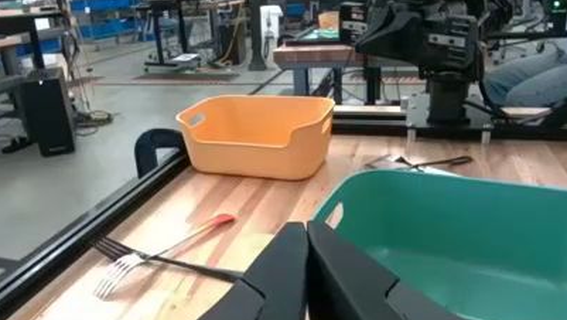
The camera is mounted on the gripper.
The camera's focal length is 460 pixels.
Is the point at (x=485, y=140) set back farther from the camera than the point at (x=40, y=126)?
No
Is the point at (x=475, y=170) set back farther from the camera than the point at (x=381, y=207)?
Yes
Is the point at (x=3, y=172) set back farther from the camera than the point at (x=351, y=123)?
Yes
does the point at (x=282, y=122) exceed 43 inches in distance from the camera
No
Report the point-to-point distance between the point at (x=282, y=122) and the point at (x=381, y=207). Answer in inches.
12.7 inches
